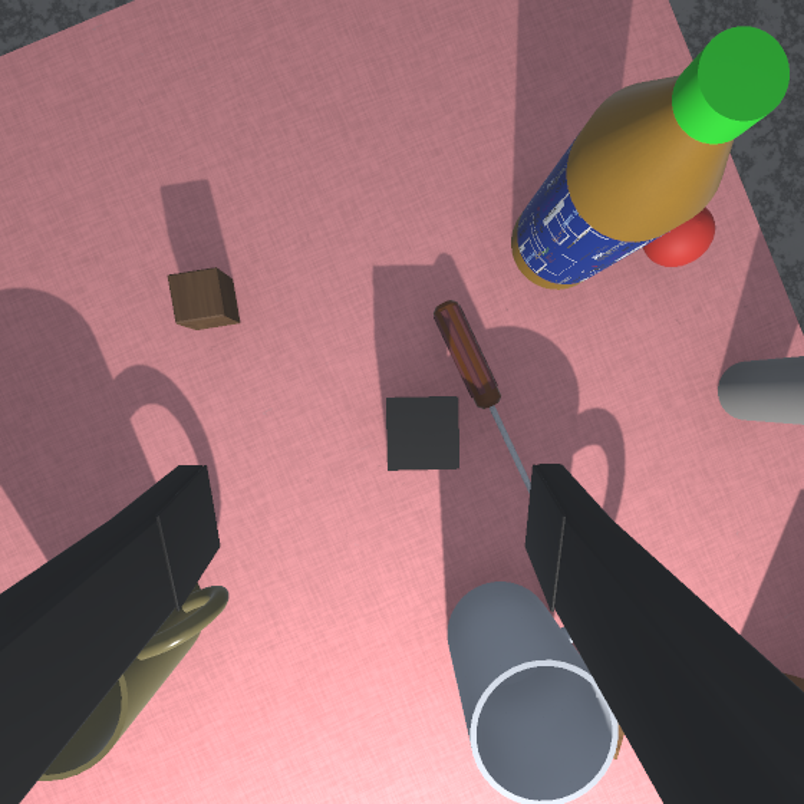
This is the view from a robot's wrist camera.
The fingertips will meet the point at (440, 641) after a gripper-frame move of 1.3 in right, 7.6 in down and 5.4 in forward.
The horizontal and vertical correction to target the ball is 6.9 in right and 2.7 in up.
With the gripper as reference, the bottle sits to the right.
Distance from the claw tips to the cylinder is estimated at 10.9 in.
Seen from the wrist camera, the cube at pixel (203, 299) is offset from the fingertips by 4.5 in left.
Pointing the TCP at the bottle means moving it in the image up.
